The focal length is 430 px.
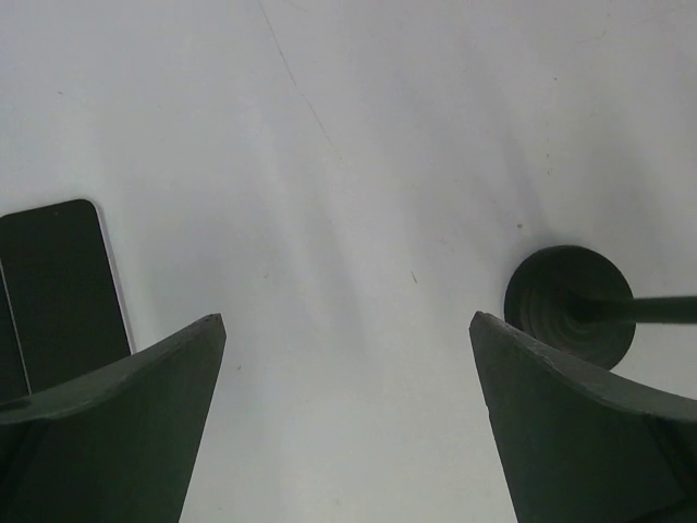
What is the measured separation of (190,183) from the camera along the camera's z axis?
0.330m

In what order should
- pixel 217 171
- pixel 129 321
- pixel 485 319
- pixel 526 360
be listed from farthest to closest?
pixel 217 171 → pixel 129 321 → pixel 485 319 → pixel 526 360

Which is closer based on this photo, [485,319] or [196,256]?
[485,319]

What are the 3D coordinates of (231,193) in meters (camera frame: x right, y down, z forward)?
(-0.095, -0.056, 0.334)

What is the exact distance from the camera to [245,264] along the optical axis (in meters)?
0.329

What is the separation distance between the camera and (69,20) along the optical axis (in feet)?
1.086

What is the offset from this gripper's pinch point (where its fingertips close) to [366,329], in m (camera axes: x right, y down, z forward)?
(0.013, 0.033, 0.188)

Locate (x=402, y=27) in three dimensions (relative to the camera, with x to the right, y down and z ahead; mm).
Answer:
(44, -209, 373)

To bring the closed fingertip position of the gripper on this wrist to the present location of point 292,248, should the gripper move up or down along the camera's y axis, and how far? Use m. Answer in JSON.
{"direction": "up", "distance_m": 0.030}

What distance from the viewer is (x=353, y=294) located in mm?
339

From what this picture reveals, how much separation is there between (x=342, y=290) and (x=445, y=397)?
11.9 cm

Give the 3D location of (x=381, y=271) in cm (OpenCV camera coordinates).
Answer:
(2.4, 0.5, 34.4)

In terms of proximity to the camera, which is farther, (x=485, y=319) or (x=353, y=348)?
(x=353, y=348)

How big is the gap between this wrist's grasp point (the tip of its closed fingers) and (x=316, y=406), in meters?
0.199

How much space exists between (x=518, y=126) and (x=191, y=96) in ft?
0.921

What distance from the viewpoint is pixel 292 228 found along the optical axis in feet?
1.108

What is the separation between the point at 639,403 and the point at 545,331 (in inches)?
11.78

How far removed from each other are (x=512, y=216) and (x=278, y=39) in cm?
24.9

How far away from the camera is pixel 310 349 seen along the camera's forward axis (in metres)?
0.329

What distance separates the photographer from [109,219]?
0.318 m

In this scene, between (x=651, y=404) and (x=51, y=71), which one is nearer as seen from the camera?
(x=651, y=404)

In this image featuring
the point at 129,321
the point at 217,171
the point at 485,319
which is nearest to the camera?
the point at 485,319

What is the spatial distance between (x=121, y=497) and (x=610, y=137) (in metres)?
0.449

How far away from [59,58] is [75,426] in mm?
366

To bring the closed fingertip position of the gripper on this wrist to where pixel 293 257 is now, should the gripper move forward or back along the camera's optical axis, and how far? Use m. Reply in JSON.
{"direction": "forward", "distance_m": 0.186}

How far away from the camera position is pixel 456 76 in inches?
14.75

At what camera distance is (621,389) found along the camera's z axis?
8.0 centimetres
